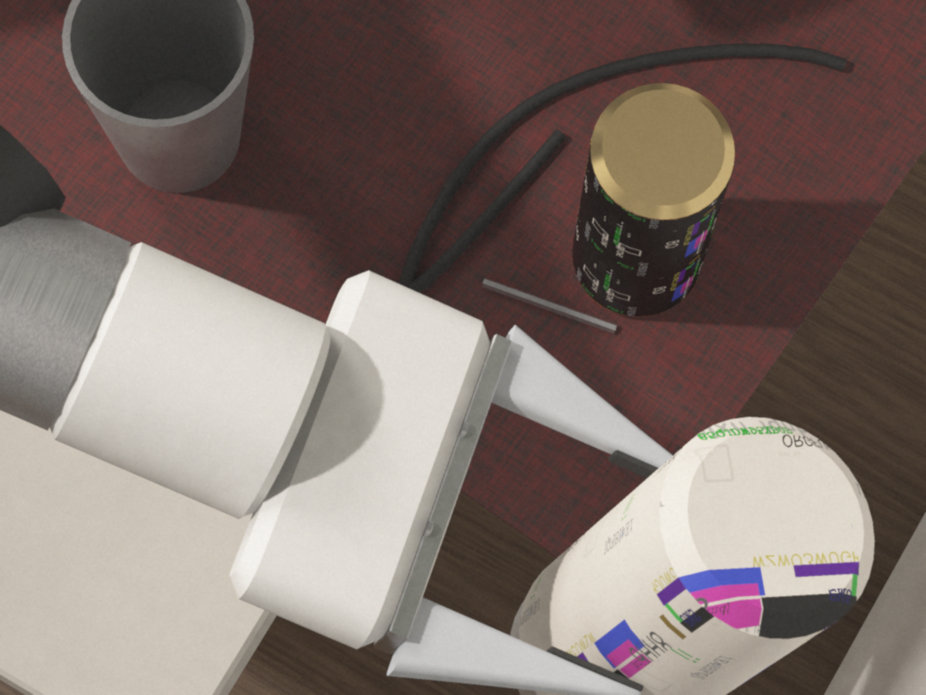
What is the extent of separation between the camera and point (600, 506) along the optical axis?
1200 mm

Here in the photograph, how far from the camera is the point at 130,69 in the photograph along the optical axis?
3.986ft

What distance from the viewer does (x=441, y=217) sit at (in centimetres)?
122.9

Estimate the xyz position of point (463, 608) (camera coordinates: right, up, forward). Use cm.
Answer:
(0.0, -16.4, 189.3)

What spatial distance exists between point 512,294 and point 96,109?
19.3cm

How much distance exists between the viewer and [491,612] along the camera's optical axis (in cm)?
189.2

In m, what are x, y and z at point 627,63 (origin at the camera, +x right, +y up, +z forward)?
(0.068, 0.118, 1.245)

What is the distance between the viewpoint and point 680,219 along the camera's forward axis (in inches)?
43.26

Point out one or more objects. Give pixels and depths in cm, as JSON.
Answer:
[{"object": "can", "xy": [650, 198], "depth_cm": 109.4}]

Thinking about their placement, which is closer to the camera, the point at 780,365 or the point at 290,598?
the point at 290,598

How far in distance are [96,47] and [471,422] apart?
1.108 feet

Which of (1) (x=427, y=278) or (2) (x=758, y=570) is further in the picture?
(1) (x=427, y=278)

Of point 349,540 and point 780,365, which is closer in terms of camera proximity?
point 349,540

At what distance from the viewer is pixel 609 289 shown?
46.93 inches

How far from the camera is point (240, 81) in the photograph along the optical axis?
1.131 m

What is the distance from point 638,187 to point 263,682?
84.8 centimetres

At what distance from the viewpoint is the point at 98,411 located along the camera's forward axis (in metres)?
0.861

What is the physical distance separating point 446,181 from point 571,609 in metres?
0.358
